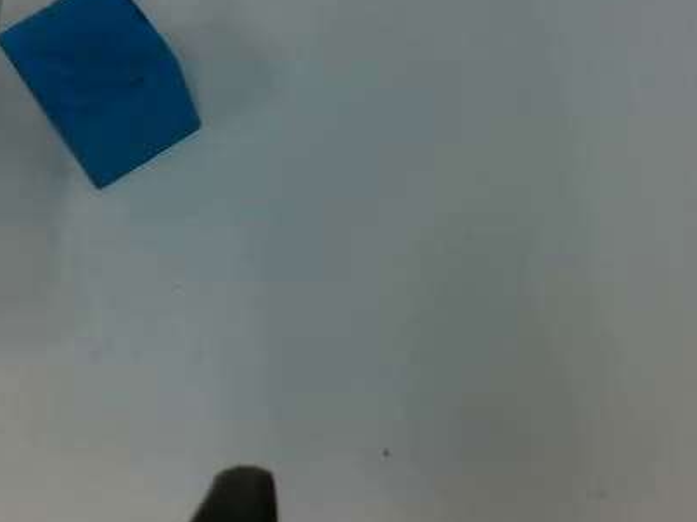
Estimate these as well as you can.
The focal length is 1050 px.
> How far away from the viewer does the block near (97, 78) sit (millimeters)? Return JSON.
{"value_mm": 375}
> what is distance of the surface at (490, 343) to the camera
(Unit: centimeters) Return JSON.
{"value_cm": 38.8}
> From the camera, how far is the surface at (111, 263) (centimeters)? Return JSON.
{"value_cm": 40.3}
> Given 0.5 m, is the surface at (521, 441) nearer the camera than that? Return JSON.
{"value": true}
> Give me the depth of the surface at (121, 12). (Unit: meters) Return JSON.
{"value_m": 0.384}
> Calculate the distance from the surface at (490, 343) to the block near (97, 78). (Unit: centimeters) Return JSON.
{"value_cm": 17.1}
